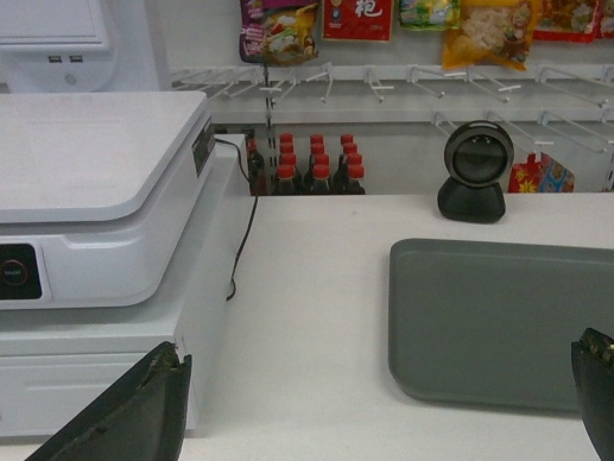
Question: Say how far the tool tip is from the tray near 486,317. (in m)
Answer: 0.415 metres

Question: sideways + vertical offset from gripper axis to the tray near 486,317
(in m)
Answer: 0.146 metres to the right, 0.241 metres down

